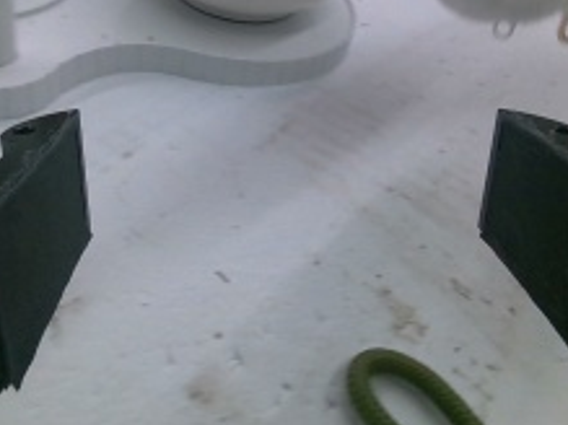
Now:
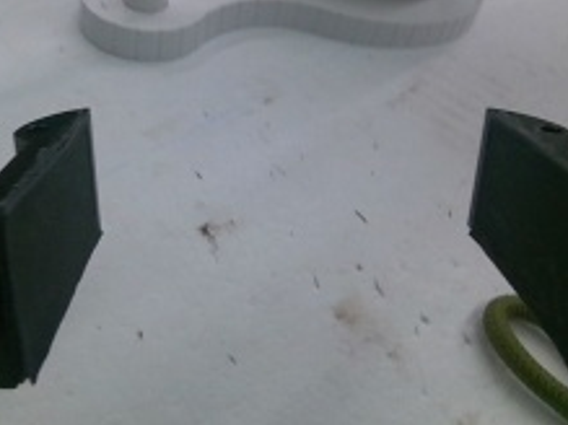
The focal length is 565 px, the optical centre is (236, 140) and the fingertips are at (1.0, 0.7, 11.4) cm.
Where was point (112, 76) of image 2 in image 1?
out of view
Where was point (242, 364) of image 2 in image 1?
out of view
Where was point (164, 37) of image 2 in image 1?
[11, 93]
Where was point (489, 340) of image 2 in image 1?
[351, 402]
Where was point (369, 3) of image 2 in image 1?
[239, 41]
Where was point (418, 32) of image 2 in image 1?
[289, 67]
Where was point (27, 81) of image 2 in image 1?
out of view
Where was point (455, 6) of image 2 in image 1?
[325, 38]
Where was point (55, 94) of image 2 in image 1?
out of view
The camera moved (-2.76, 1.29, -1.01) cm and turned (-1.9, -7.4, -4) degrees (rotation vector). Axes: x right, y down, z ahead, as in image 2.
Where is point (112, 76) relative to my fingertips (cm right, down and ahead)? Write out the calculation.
In image 1: out of view, so can't triangulate
Estimated depth: about 23.6 cm
Right of the camera = (x - centre x) * depth / focal length = (112 - 236) * 23.6 / 565 = -5.2 cm
Down from the camera = (y - centre y) * depth / focal length = (76 - 140) * 23.6 / 565 = -2.7 cm
From the fingertips = (right, down, depth) - fingertips = (-5.2, -2.7, 23.6) - (1.0, 0.7, 11.4) = (-6.2, -3.4, 12.2) cm
Is that point where the fingertips would close? no
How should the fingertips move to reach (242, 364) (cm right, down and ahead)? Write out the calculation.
In image 1: out of view, so can't triangulate
Estimated depth: about 15.6 cm
Right of the camera = (x - centre x) * depth / focal length = (242 - 236) * 15.6 / 565 = 0.2 cm
Down from the camera = (y - centre y) * depth / focal length = (364 - 140) * 15.6 / 565 = 6.2 cm
From the fingertips = (right, down, depth) - fingertips = (0.2, 6.2, 15.6) - (1.0, 0.7, 11.4) = (-0.8, 5.5, 4.2) cm
Is that point where the fingertips would close? no
